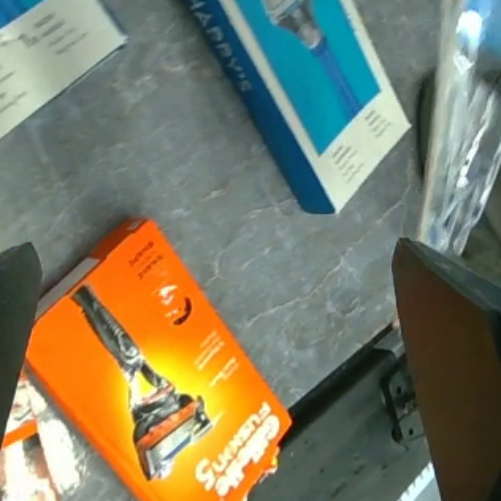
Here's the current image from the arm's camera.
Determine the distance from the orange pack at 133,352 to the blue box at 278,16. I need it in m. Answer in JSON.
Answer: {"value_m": 0.23}
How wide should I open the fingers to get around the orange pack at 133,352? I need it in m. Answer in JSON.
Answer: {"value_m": 0.10}
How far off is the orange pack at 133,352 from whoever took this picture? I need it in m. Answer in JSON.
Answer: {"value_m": 0.34}
